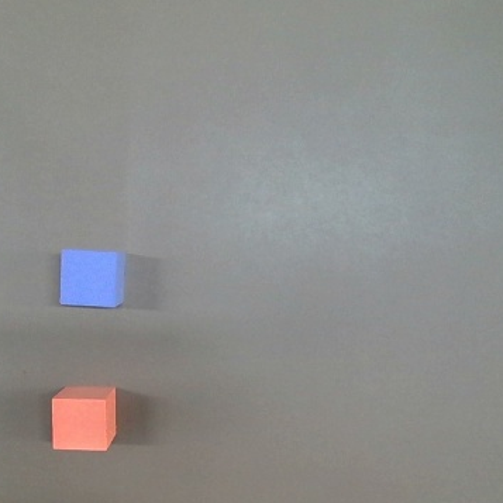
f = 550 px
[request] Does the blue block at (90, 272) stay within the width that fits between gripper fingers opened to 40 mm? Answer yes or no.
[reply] no
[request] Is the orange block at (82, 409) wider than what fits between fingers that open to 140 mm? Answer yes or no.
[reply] no
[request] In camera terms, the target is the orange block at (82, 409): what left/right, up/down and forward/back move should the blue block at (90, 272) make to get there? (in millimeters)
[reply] left 15 mm / down 153 mm / forward 24 mm
